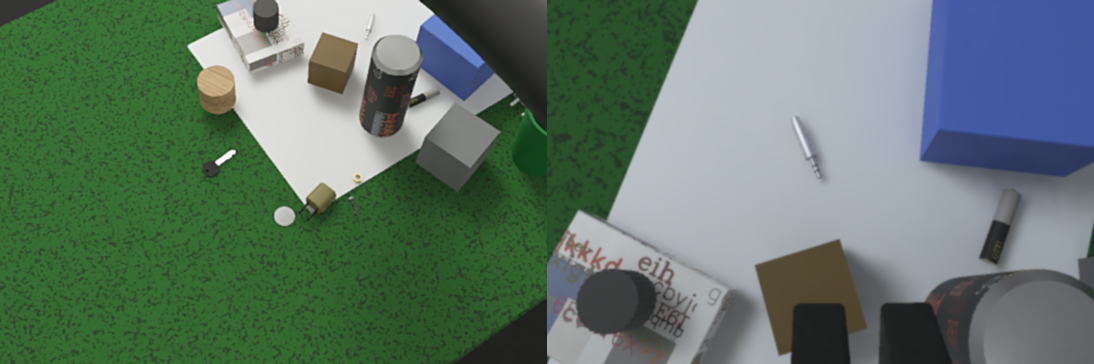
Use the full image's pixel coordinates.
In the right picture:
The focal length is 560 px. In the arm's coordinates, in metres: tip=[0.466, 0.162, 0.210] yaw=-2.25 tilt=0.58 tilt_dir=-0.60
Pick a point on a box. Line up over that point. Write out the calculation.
Box: at (636, 351)
Spot straight below the gripper: (848, 312)
Gap right in the image ≈ -0.115 m
Gap up in the image ≈ -0.021 m
Image right, in the arm's axes = (cos(yaw), sin(yaw)) = (cos(-2.25), sin(-2.25)) = (-0.628, -0.778)
Image up, in the arm's axes = (-sin(yaw), cos(yaw)) = (0.778, -0.628)
Move = gap right · image right + gap up · image up = -0.115 · (-0.628, -0.778) + (-0.021) · (0.778, -0.628) = (0.056, 0.103) m
Target = tip + move = (0.466, 0.162) + (0.056, 0.103) = (0.522, 0.265) m
Length of the move = √(0.056² + 0.103²) = 0.117 m
Already lined up (within 0.02 m)? 0.117 ≥ 0.02, so no
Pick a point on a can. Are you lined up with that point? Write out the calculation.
Can: at (1030, 333)
Spot straight below the gripper: (848, 312)
Gap right in the image ≈ 0.061 m
Gap up in the image ≈ -0.004 m
Image right, in the arm's axes = (cos(yaw), sin(yaw)) = (cos(-2.25), sin(-2.25)) = (-0.628, -0.778)
Image up, in the arm's axes = (-sin(yaw), cos(yaw)) = (0.778, -0.628)
Move = gap right · image right + gap up · image up = 0.061 · (-0.628, -0.778) + (-0.004) · (0.778, -0.628) = (-0.041, -0.045) m
Target = tip + move = (0.466, 0.162) + (-0.041, -0.045) = (0.425, 0.117) m
Length of the move = √((-0.041)² + (-0.045)²) = 0.061 m
Lined up (within 0.02 m)? 0.061 ≥ 0.02, so no
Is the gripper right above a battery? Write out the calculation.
Battery: at (1000, 227)
Spot straight below the gripper: (848, 312)
Gap right in the image ≈ 0.088 m
Gap up in the image ≈ 0.045 m
Image right, in the arm's axes = (cos(yaw), sin(yaw)) = (cos(-2.25), sin(-2.25)) = (-0.628, -0.778)
Image up, in the arm's axes = (-sin(yaw), cos(yaw)) = (0.778, -0.628)
Move = gap right · image right + gap up · image up = 0.088 · (-0.628, -0.778) + 0.045 · (0.778, -0.628) = (-0.020, -0.097) m
Target = tip + move = (0.466, 0.162) + (-0.020, -0.097) = (0.446, 0.065) m
Length of the move = √((-0.020)² + (-0.097)²) = 0.099 m
Lined up (within 0.02 m)? 0.099 ≥ 0.02, so no
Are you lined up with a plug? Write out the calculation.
Plug: at (805, 144)
Spot straight below the gripper: (848, 312)
Gap right in the image ≈ -0.023 m
Gap up in the image ≈ 0.097 m
Image right, in the arm's axes = (cos(yaw), sin(yaw)) = (cos(-2.25), sin(-2.25)) = (-0.628, -0.778)
Image up, in the arm's axes = (-sin(yaw), cos(yaw)) = (0.778, -0.628)
Move = gap right · image right + gap up · image up = -0.023 · (-0.628, -0.778) + 0.097 · (0.778, -0.628) = (0.090, -0.043) m
Target = tip + move = (0.466, 0.162) + (0.090, -0.043) = (0.556, 0.119) m
Length of the move = √(0.090² + (-0.043)²) = 0.100 m
Lined up (within 0.02 m)? 0.100 ≥ 0.02, so no
